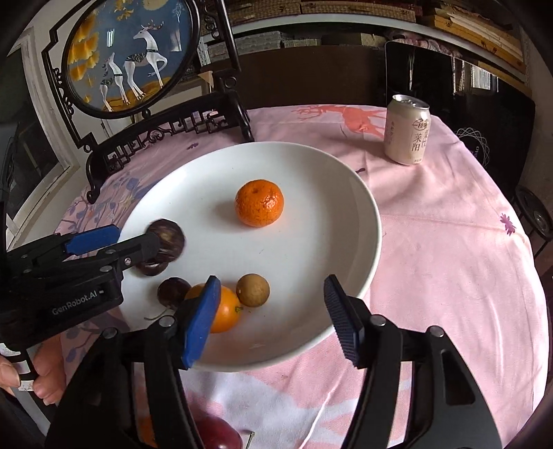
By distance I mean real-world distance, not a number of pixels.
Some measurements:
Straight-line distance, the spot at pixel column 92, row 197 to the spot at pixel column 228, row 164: 14 inches.
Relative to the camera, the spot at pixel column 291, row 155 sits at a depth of 10 inches.
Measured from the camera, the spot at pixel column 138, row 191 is 12 inches away.
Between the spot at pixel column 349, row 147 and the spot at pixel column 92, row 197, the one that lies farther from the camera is the spot at pixel column 92, row 197.
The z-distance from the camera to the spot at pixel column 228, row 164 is 10 inches.
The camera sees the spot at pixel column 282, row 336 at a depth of 5 inches.
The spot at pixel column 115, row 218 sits 11 inches from the camera.
